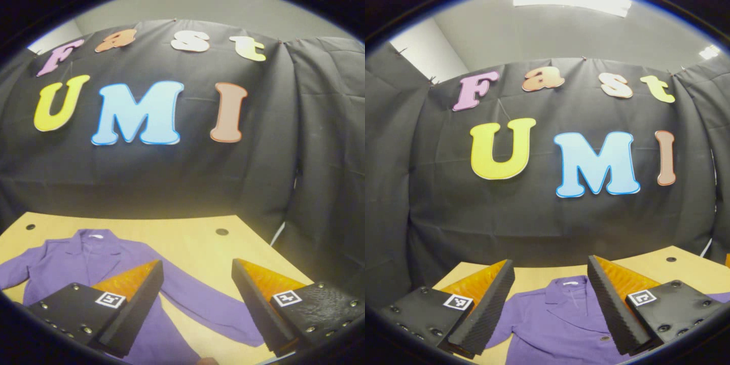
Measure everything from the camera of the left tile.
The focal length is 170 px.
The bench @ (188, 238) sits 58.9 centimetres from the camera.
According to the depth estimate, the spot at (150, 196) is 68.7 centimetres from the camera.
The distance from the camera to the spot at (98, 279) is 30.8 centimetres.
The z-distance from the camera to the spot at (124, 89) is 54.9 centimetres.
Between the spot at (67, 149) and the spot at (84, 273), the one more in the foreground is the spot at (84, 273).
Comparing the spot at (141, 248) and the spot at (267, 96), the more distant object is the spot at (267, 96).
